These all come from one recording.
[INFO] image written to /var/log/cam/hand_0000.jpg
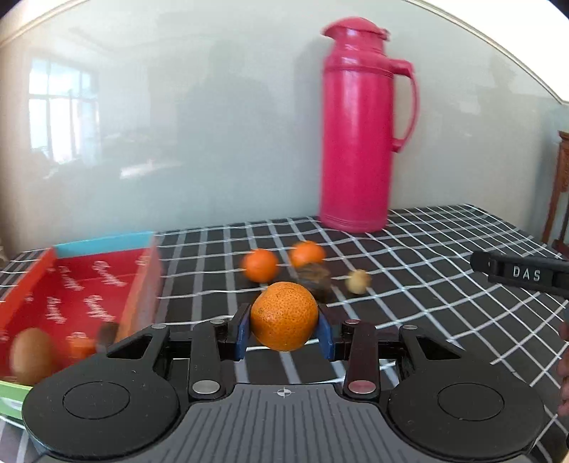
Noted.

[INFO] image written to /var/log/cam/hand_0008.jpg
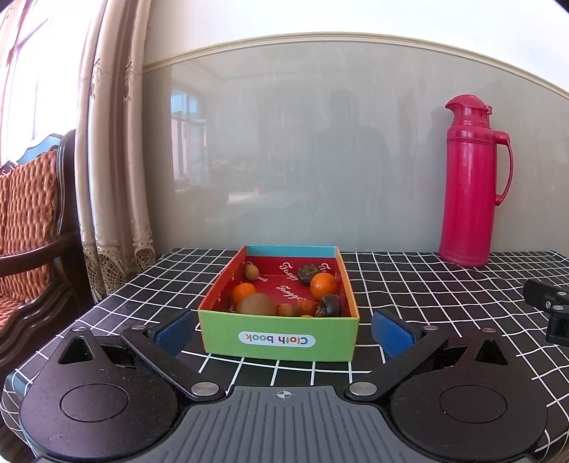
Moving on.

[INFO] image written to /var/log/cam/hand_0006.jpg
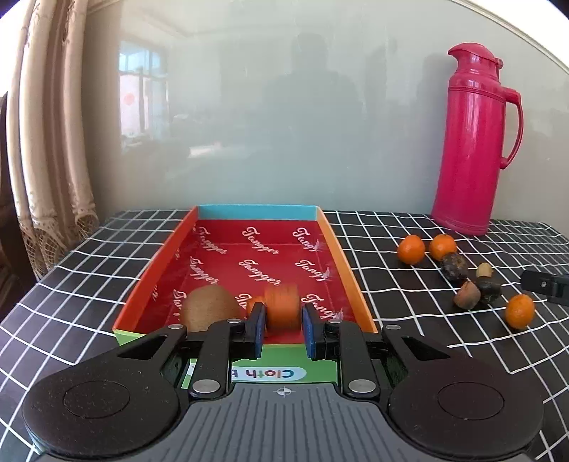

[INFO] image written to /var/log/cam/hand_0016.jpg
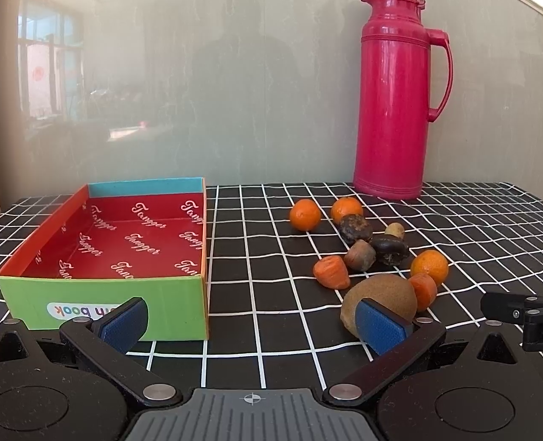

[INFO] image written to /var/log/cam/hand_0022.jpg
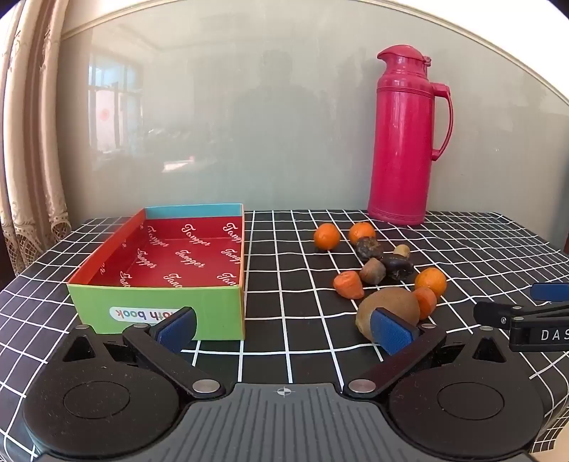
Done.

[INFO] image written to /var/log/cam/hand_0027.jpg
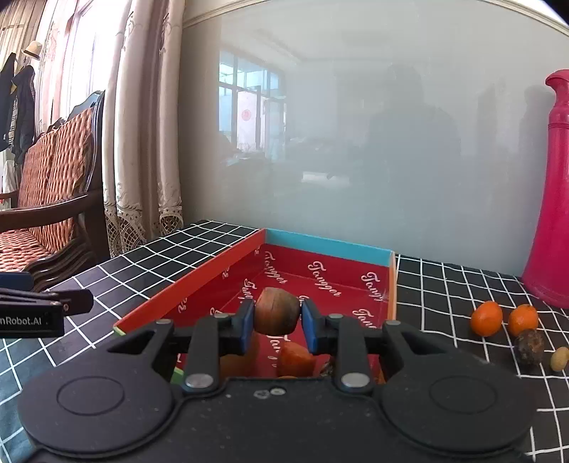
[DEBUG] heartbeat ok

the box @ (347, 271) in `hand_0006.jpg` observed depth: 21 centimetres.
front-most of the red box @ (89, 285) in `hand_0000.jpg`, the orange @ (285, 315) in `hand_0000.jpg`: The orange.
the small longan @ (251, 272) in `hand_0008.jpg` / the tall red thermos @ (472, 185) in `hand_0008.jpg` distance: 49 centimetres.
